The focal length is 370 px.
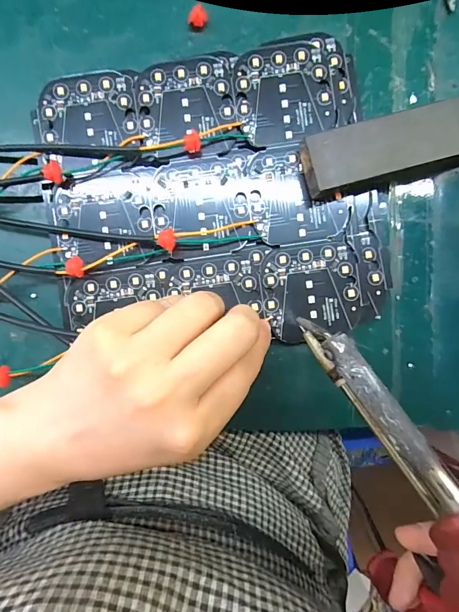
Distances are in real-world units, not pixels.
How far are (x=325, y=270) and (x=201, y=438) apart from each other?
0.114 metres

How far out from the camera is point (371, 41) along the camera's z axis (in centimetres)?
21.3

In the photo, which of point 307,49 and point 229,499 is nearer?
point 307,49

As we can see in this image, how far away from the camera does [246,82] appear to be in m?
0.204

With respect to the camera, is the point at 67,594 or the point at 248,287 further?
the point at 248,287

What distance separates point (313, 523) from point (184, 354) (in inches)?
10.86

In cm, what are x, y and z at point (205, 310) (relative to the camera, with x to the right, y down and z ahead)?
(-1.0, 0.2, 15.9)

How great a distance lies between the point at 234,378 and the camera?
16.0 cm

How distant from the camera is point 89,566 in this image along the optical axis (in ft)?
0.556

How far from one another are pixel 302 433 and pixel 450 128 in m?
0.277

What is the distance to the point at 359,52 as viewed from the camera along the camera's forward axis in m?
0.214

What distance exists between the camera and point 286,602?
0.612 feet

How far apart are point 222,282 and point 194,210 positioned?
43 millimetres

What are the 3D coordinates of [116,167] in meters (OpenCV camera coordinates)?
(-0.063, -0.077, 0.207)

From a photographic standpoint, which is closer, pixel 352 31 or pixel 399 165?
pixel 399 165

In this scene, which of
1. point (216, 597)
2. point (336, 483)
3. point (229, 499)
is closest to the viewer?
point (216, 597)

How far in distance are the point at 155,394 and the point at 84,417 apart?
37 mm

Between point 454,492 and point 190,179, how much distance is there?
19.2 cm

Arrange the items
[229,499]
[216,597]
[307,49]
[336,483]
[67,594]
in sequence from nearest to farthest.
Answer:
1. [67,594]
2. [216,597]
3. [307,49]
4. [229,499]
5. [336,483]

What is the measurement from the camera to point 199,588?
17.6 cm

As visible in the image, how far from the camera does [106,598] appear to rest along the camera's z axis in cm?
15.7

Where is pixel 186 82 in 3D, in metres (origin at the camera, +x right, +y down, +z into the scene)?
(-0.024, -0.123, 0.205)

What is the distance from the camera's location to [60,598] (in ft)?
0.497
